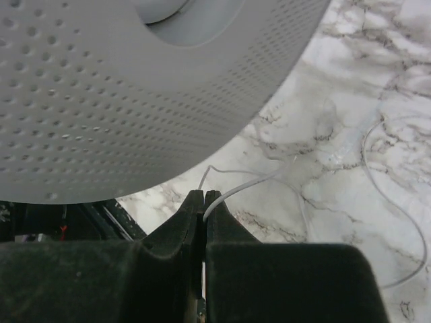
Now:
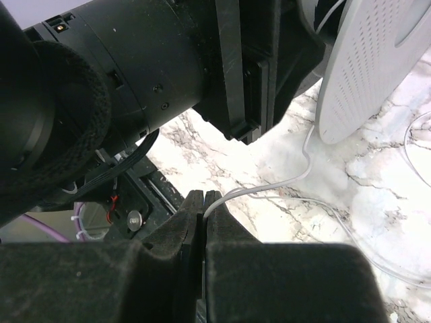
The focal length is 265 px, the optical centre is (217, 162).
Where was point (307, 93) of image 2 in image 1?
[261, 114]
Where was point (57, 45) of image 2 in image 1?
moved
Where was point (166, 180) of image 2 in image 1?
[121, 207]
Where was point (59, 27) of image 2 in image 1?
moved
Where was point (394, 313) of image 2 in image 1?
out of view
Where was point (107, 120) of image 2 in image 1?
moved
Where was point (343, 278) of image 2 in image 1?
on the gripper
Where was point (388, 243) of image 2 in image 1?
hidden
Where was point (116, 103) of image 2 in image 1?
moved
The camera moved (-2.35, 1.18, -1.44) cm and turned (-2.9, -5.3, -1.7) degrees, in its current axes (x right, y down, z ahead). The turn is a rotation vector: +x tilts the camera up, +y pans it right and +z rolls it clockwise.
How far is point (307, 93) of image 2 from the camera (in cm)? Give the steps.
In image 1: (261, 114)
Lens distortion: small
Corrected for the turn = (261, 114) rotated by (2.9, 5.3, 1.7) degrees = (289, 101)
Parallax in x = 289 - 307 = -18 px
Pixels from centre = 289 - 217 = 72 px
Depth = (focal length * move right - pixels from centre * move ahead) / parallax = (265 * (-2.35) - 72 * (-1.44)) / (-18) = (-622.75 - (-103.68)) / (-18) = -519.07 / (-18) = 28.8 cm
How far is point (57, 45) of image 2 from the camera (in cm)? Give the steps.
In image 1: it moved, so can't triangulate
Depth by eye: about 8.3 cm
